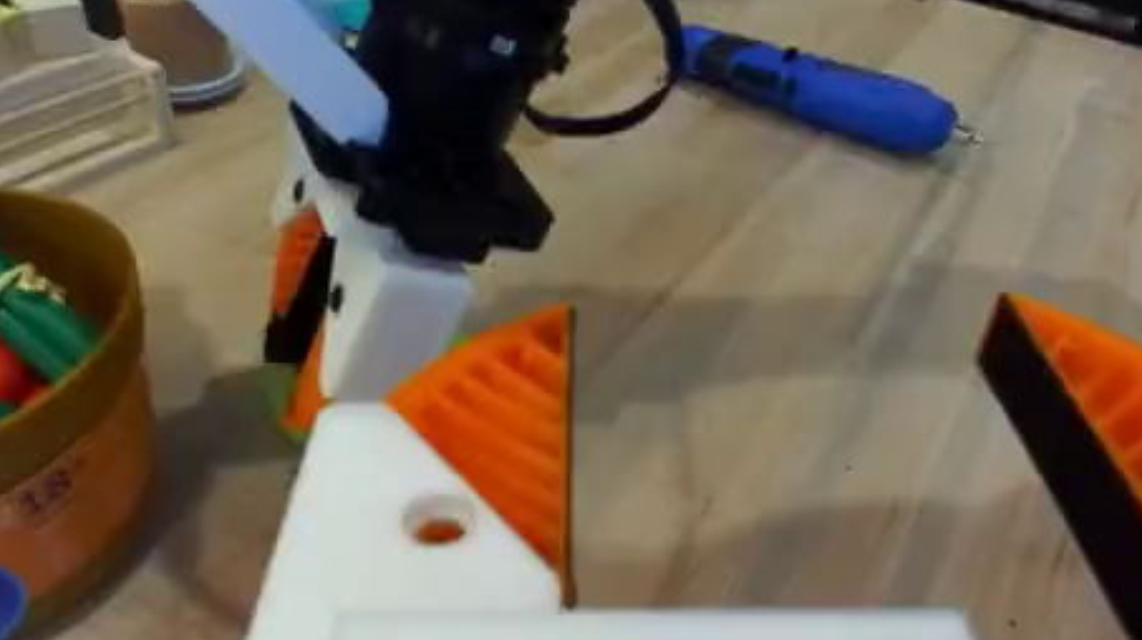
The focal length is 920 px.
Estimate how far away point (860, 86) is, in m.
0.603
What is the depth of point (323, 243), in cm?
34.4
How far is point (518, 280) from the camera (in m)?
0.469
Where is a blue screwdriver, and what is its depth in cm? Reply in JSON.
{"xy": [876, 107], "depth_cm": 59.7}
